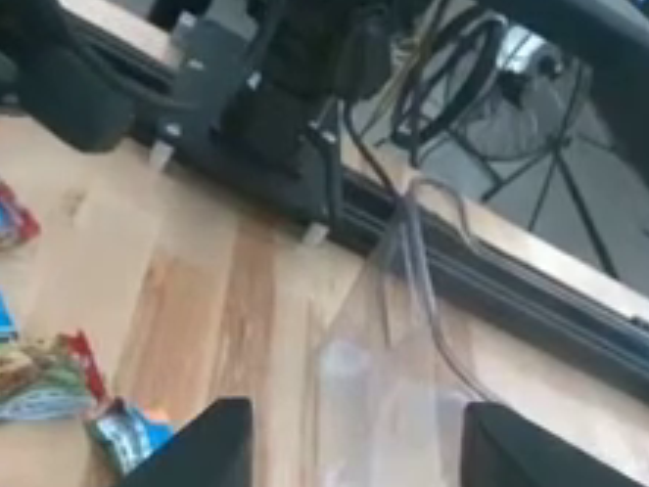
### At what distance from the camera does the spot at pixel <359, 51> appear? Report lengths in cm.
approximately 53.7 centimeters

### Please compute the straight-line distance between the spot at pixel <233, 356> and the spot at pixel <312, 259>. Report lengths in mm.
approximately 131 millimeters

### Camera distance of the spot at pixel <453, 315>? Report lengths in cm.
approximately 62.6 centimeters

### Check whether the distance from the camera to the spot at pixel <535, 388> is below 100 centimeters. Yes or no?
yes

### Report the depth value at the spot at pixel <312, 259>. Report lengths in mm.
approximately 582 millimeters

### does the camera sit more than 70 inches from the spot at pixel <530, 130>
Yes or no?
yes

